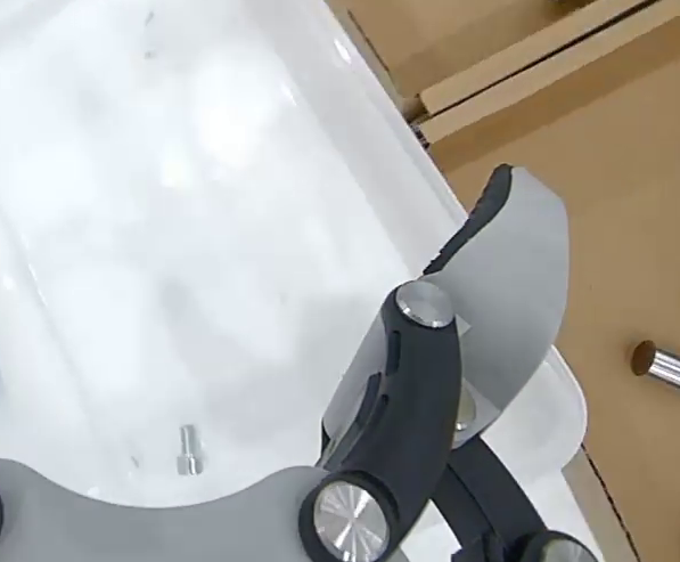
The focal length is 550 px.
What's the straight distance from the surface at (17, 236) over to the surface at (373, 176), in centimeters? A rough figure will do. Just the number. 19
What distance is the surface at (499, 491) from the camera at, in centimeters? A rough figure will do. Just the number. 10
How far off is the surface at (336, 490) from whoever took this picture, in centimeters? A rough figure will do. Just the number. 7
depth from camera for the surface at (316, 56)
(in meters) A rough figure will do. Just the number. 0.26
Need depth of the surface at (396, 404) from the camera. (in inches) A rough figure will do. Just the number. 3
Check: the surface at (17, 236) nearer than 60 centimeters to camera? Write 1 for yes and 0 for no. 1
